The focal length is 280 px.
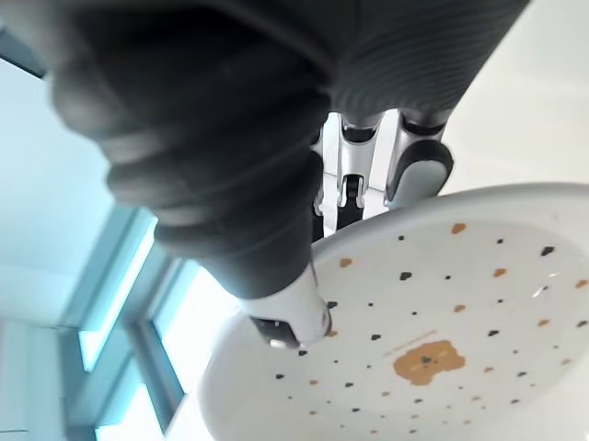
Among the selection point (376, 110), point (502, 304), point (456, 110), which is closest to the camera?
point (376, 110)

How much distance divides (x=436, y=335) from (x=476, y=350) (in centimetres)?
2.1

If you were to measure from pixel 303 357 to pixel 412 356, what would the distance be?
66mm

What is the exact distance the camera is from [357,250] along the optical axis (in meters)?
0.110

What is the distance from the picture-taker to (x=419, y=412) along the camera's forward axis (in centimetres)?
16.8

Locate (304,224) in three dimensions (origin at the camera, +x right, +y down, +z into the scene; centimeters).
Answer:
(0.4, -0.2, 7.0)

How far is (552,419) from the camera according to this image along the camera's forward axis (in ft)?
0.567

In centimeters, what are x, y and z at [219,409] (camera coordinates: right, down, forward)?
(-3.4, 8.9, 13.9)

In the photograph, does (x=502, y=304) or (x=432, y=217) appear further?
(x=502, y=304)

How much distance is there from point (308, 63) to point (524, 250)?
0.382 feet

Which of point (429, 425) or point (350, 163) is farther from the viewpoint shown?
point (429, 425)

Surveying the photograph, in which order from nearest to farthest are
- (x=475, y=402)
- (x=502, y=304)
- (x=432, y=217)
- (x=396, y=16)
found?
(x=396, y=16) → (x=432, y=217) → (x=502, y=304) → (x=475, y=402)

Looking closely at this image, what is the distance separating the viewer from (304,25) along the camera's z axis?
0.142 feet

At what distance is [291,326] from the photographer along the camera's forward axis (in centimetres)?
9.5

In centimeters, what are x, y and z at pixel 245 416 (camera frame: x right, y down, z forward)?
(-2.2, 10.0, 15.0)

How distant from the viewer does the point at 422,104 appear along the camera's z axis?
0.249 ft

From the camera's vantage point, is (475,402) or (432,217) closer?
(432,217)

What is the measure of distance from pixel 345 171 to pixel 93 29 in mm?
116

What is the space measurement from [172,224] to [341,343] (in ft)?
0.396

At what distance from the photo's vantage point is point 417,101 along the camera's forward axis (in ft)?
0.243

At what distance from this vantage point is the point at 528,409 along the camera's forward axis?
0.571 feet

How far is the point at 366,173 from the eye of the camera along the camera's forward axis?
5.49 inches
